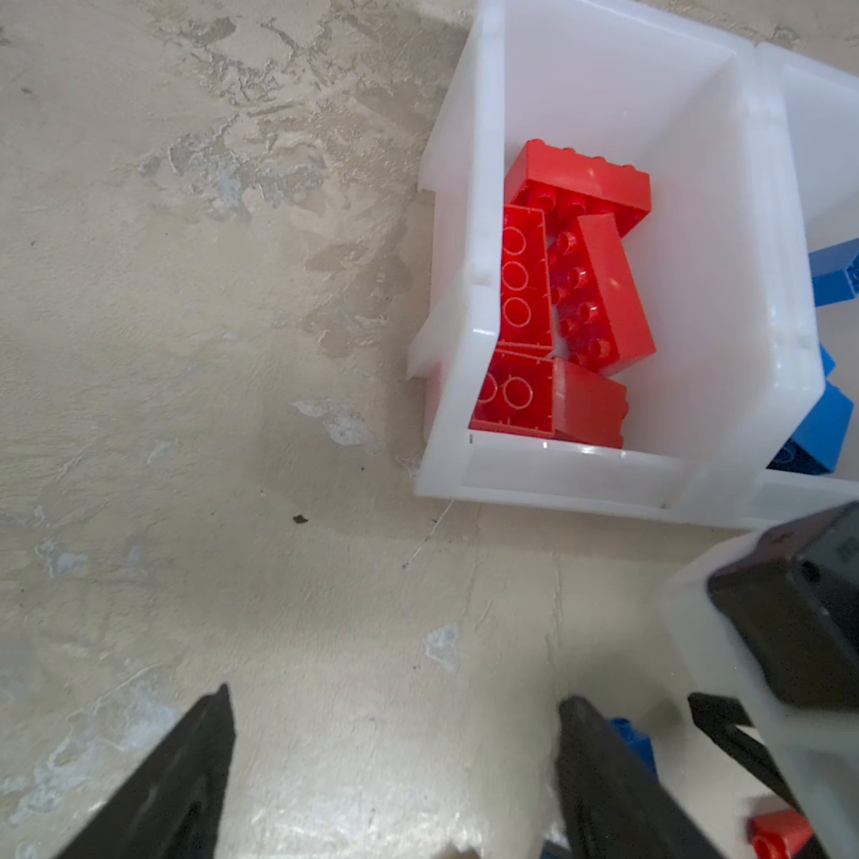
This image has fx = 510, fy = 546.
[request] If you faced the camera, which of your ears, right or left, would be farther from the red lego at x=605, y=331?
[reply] right
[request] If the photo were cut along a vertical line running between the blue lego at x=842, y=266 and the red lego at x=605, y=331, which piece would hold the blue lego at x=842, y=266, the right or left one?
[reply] right
